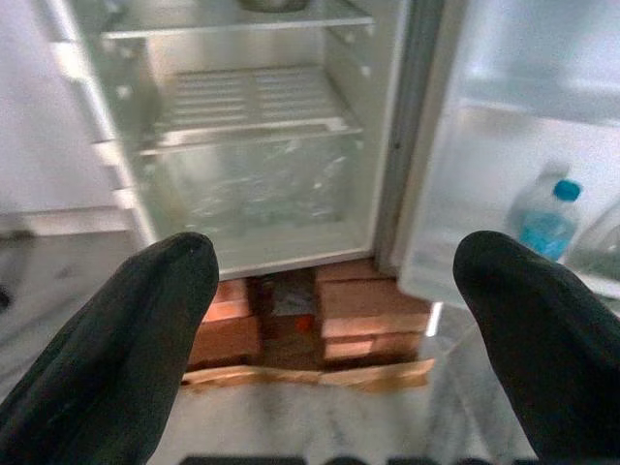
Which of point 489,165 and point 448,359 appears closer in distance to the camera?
point 489,165

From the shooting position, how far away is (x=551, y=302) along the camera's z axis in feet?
0.23

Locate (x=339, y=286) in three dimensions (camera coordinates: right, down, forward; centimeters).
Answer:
(5.2, 10.5, 77.9)

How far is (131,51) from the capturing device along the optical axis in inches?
24.57

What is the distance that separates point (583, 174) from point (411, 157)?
212mm

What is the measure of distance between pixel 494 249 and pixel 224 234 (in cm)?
72.5

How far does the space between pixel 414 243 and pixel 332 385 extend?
424 mm

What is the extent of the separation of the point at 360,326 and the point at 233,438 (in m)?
0.33

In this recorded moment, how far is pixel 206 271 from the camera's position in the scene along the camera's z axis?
97 millimetres

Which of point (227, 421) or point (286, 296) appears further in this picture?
point (286, 296)

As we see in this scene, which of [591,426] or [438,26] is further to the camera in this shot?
[438,26]

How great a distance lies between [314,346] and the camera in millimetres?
879

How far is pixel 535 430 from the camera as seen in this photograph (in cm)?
7.4

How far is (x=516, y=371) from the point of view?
79 millimetres

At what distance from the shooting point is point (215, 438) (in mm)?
762

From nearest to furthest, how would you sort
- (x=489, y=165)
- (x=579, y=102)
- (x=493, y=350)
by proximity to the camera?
(x=493, y=350)
(x=579, y=102)
(x=489, y=165)

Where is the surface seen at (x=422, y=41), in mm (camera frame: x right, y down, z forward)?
(128, -224, 461)

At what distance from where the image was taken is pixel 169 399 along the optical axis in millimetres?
78

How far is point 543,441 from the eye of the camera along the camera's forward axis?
71mm

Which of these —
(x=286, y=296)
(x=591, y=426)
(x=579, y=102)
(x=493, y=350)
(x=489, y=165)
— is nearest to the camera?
(x=591, y=426)

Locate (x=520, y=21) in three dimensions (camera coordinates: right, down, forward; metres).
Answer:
(0.211, -0.215, 0.400)

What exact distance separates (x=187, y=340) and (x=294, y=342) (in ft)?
2.77

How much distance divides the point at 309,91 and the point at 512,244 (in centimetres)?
68.2
